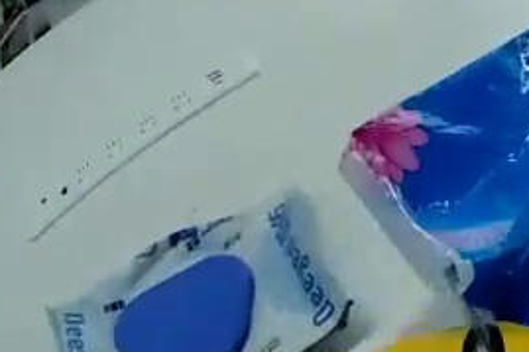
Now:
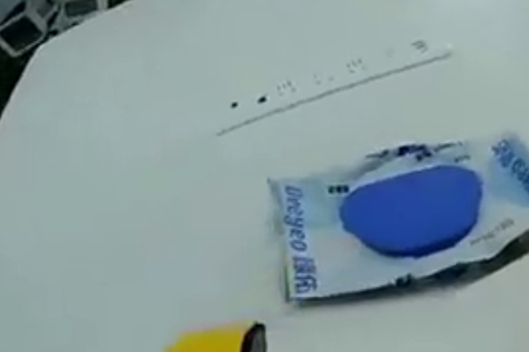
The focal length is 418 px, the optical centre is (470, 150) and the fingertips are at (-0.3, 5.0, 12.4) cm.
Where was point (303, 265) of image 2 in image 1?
out of view
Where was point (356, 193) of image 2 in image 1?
[129, 309]
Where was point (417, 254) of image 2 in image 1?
out of view
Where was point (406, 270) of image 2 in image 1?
out of view
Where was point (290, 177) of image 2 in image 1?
[67, 301]
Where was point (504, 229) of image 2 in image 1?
out of view
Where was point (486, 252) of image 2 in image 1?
out of view
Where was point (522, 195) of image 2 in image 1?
[295, 294]
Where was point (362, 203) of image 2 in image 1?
[134, 325]
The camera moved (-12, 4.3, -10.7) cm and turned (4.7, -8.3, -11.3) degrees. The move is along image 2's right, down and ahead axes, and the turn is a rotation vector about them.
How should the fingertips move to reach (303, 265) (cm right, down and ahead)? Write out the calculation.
Match in image 1: out of view, so can't triangulate
Depth ≈ 26.1 cm
Right of the camera ≈ -11.4 cm
Down from the camera ≈ 7.8 cm
From the fingertips = (right, down, depth) − fingertips = (-11.4, 7.8, 26.1) − (-0.3, 5.0, 12.4) = (-11.1, 2.8, 13.7) cm
If I closed now, would that point be between the fingertips? no
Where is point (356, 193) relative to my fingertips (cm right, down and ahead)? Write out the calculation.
Match in image 1: (129, 309)
Lens distortion: too large to triangulate
Depth ≈ 31.5 cm
Right of the camera ≈ -8.8 cm
Down from the camera ≈ 3.3 cm
From the fingertips = (right, down, depth) − fingertips = (-8.8, 3.3, 31.5) − (-0.3, 5.0, 12.4) = (-8.5, -1.7, 19.1) cm
If I closed now, would that point be between the fingertips? no
